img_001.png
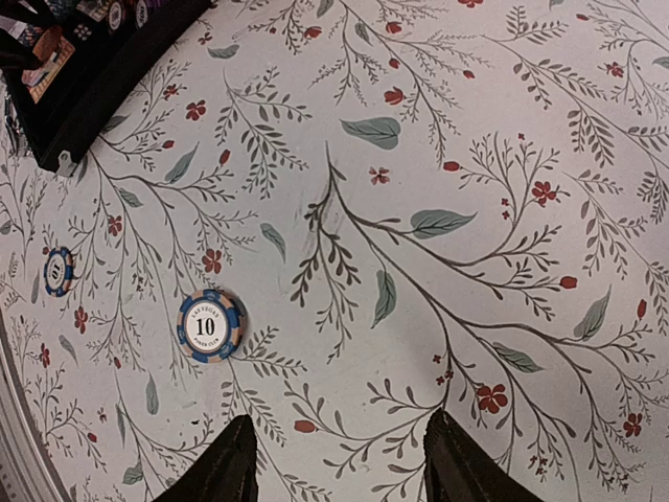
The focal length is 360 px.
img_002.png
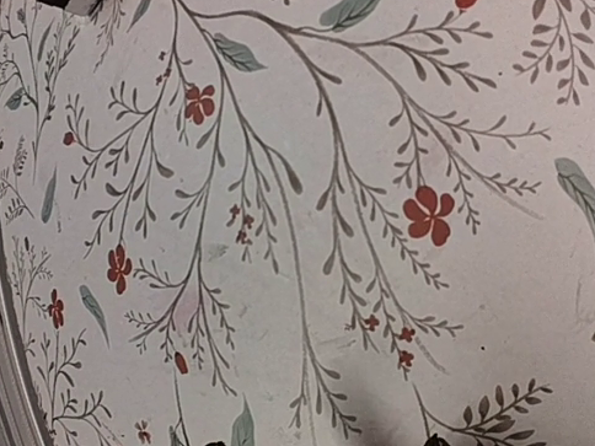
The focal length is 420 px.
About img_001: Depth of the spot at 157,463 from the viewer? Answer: The camera sees the spot at 157,463 at a depth of 17.8 cm.
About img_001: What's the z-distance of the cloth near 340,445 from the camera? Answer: The camera's distance to the cloth near 340,445 comes out to 16.1 cm.
